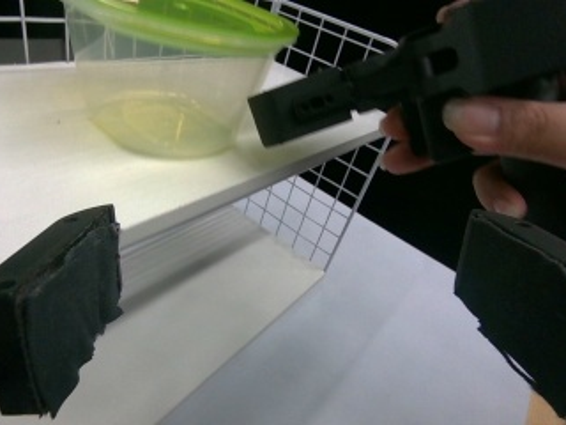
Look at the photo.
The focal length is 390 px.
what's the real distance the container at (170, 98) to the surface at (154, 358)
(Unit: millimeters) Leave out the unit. 215
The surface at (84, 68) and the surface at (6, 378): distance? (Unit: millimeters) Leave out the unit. 147
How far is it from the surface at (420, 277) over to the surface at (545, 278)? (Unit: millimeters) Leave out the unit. 454
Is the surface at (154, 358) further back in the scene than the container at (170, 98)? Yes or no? Yes
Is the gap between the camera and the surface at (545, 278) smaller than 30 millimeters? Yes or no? No
